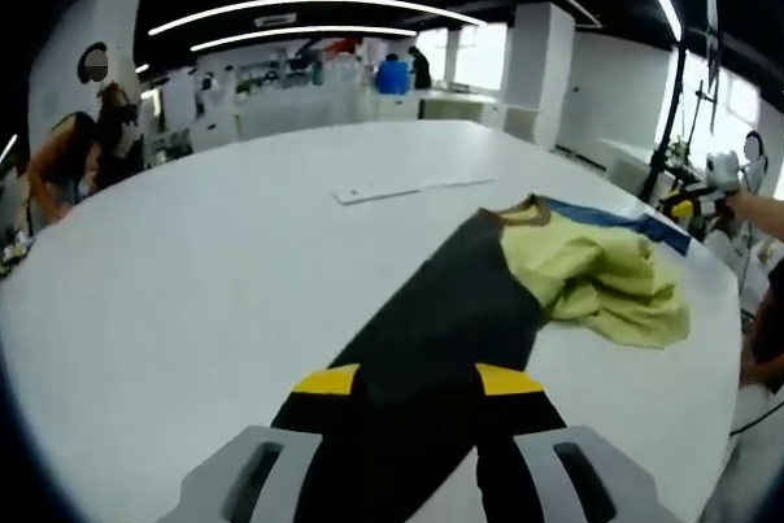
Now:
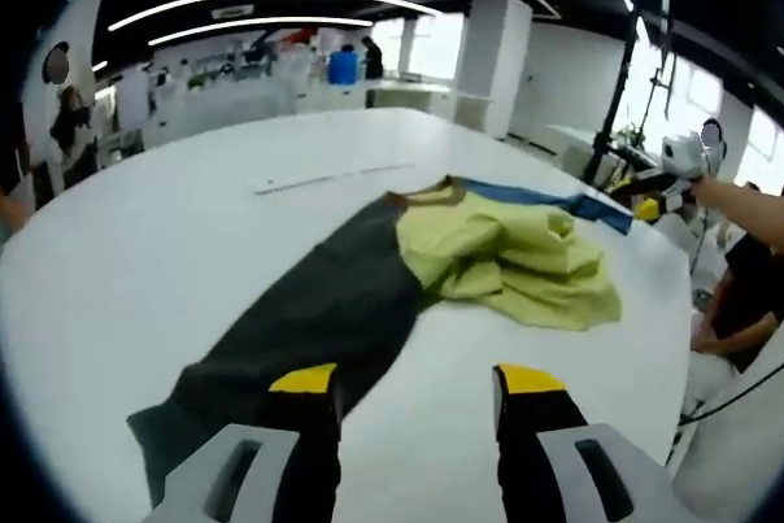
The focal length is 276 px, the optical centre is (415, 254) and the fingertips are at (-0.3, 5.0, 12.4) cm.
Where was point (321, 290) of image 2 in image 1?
[441, 308]
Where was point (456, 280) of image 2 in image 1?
[564, 302]
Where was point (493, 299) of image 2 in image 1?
[593, 320]
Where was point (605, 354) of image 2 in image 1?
[677, 370]
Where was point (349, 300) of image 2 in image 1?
[473, 319]
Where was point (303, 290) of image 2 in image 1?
[422, 308]
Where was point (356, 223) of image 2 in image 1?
[458, 241]
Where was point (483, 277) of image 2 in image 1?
[584, 298]
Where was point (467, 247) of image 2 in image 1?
[573, 270]
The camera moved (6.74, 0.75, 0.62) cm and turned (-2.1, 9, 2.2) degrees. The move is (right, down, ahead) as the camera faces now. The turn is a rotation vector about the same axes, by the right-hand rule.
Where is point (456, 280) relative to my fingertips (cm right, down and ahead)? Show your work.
In image 1: (564, 302)
Lens distortion: too large to triangulate
Estimated depth ≈ 24.5 cm
Right of the camera = (x - centre x) × depth / focal length = (456 - 415) × 24.5 / 276 = 3.6 cm
Down from the camera = (y - centre y) × depth / focal length = (280 - 254) × 24.5 / 276 = 2.3 cm
Offset = (right, down, depth) - fingertips = (3.6, 2.3, 24.5) - (-0.3, 5.0, 12.4) = (3.9, -2.7, 12.1) cm
Would the fingertips close on that exact spot? no
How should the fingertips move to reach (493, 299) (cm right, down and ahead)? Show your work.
In image 1: (593, 320)
Lens distortion: too large to triangulate
Estimated depth ≈ 24.3 cm
Right of the camera ≈ 7.1 cm
Down from the camera ≈ 4.2 cm
Offset = (right, down, depth) - fingertips = (7.1, 4.2, 24.3) - (-0.3, 5.0, 12.4) = (7.4, -0.8, 11.9) cm
Would the fingertips close on that exact spot? no
